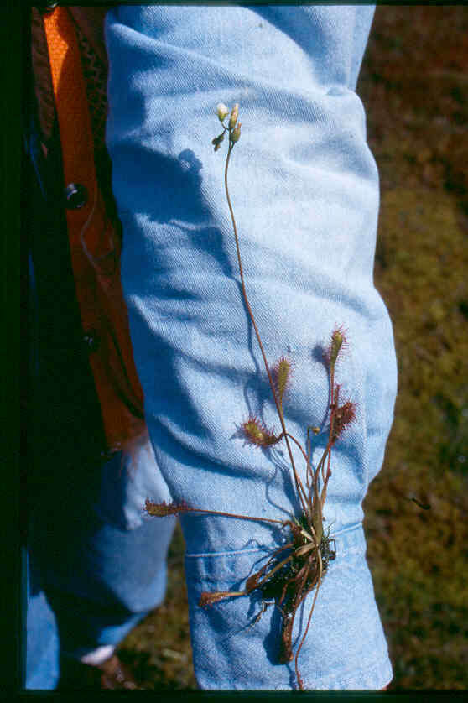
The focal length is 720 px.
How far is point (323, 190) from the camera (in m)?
0.366
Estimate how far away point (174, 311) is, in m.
0.357
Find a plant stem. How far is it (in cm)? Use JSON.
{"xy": [257, 331], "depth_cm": 35.3}
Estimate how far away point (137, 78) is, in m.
0.362
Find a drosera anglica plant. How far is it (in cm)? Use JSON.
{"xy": [309, 518], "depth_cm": 36.3}
